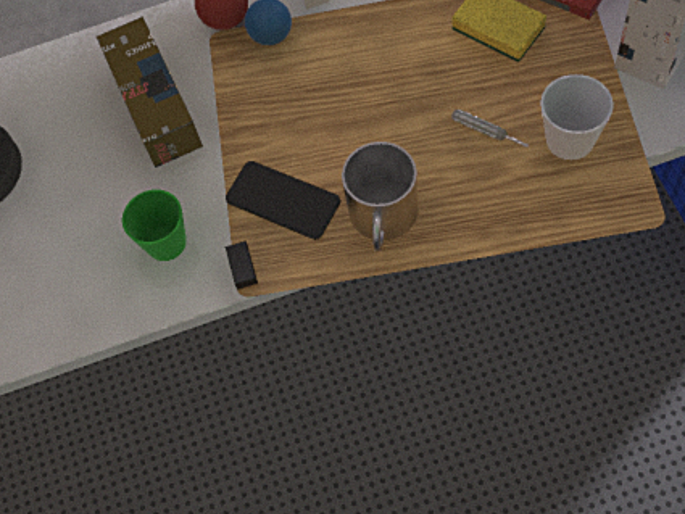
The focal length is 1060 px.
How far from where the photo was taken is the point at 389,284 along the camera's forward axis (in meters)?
2.118

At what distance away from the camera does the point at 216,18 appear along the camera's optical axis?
4.857 feet

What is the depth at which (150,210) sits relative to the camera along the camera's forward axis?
136.3cm

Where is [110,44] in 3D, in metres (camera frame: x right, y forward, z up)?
(-0.323, 1.454, 0.296)

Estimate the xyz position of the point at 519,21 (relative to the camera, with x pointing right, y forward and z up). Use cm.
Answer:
(24.3, 145.3, 32.3)

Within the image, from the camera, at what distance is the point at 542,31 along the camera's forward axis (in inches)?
58.02

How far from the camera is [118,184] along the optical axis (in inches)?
56.41

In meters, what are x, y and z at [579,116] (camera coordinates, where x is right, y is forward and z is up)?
(0.310, 1.395, 0.184)

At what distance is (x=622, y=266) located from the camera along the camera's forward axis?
208.9cm

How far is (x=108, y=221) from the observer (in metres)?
1.409

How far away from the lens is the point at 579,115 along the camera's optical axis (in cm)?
139.3

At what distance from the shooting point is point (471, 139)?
1412 mm
